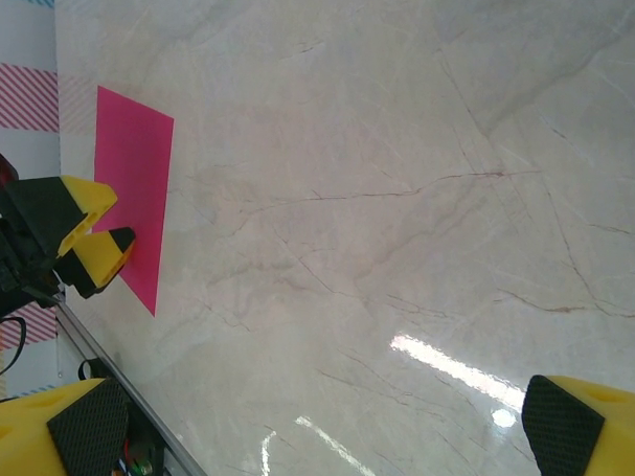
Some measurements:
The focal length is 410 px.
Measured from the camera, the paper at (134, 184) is 40.7 cm away.
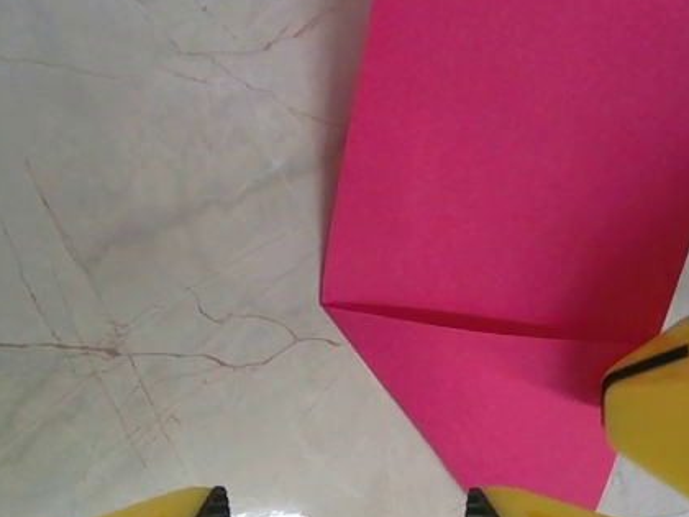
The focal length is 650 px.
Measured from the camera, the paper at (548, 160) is 15.2 cm away.
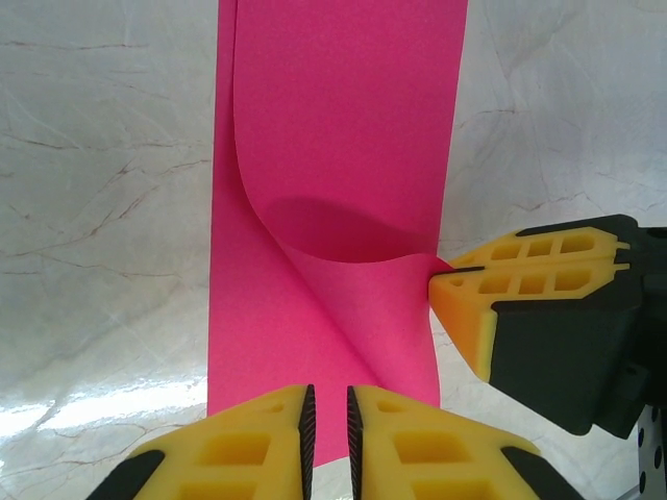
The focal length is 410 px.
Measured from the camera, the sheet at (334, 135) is 14.5 cm away.
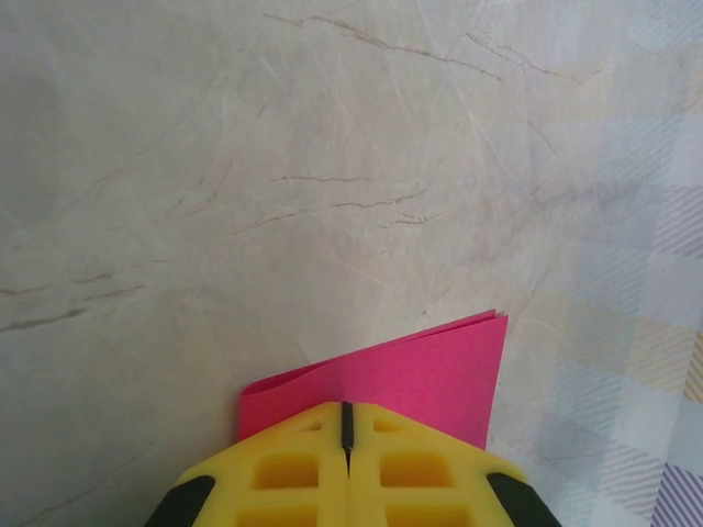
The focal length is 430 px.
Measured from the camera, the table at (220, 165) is 6.6 cm away.
